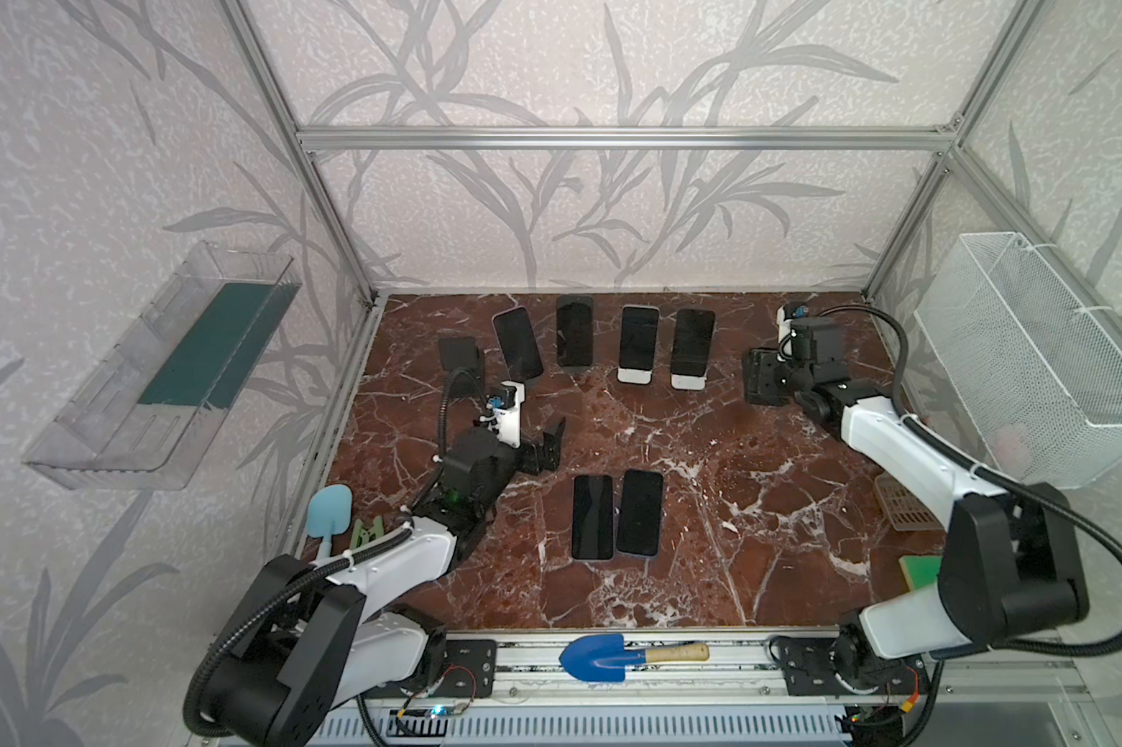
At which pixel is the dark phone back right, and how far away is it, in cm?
(691, 364), 105.1 cm
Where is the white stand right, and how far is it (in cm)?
(679, 381), 107.5 cm
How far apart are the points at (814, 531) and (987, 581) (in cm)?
46.8
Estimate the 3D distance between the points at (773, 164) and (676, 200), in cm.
20.0
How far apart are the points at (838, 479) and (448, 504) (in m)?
0.683
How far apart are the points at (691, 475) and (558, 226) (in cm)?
58.9
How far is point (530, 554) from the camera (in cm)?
86.5
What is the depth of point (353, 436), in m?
1.008
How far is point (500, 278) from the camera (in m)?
1.270
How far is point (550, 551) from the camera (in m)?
0.873
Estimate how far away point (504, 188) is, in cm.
107.9
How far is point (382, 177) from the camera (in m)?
1.052
